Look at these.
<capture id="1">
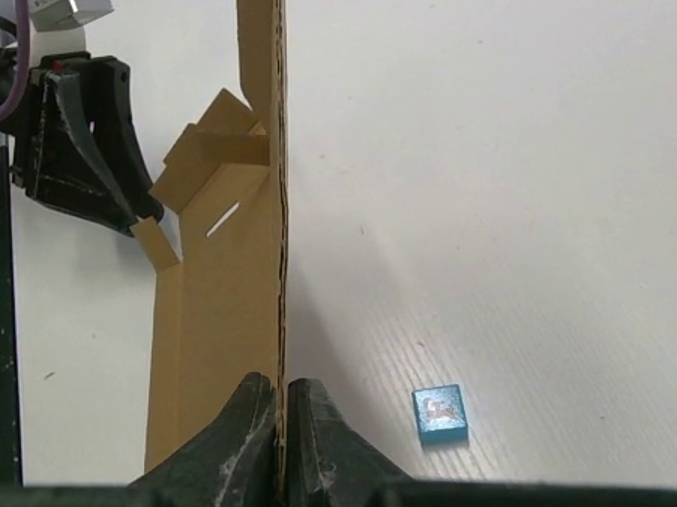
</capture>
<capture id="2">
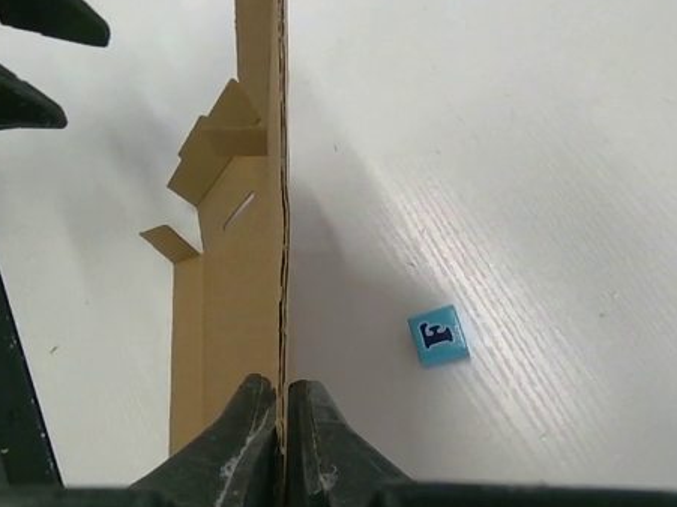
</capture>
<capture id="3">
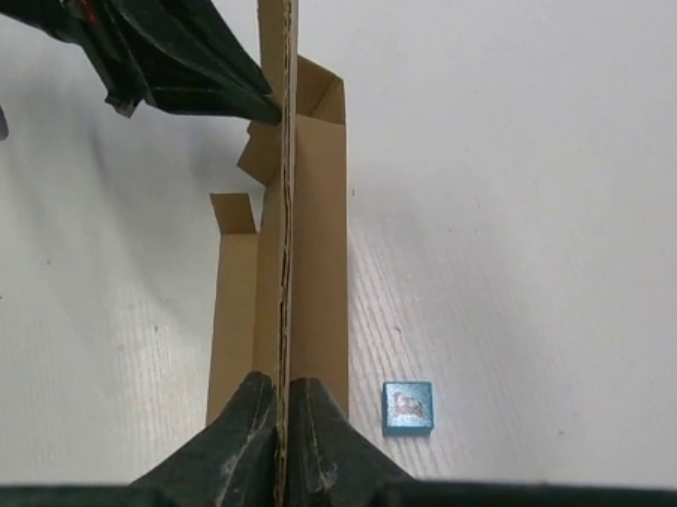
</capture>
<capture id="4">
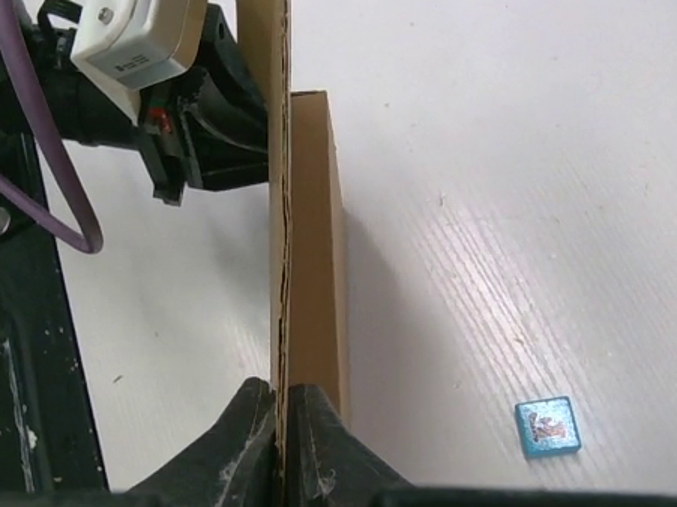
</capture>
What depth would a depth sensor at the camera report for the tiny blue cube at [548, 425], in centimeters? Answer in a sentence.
The picture puts the tiny blue cube at [548, 425] at a depth of 31.9 cm.
